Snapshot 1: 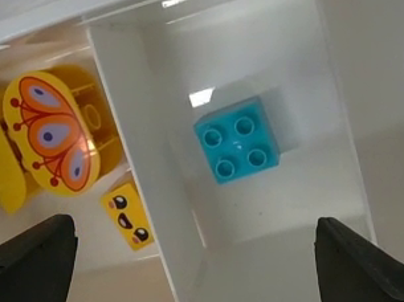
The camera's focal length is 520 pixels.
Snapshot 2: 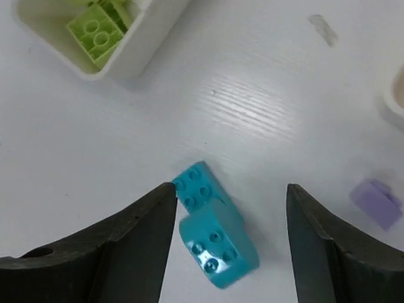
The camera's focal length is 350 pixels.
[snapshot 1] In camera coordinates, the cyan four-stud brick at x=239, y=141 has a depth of 24 cm.
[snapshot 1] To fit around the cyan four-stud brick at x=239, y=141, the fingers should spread 3 cm.
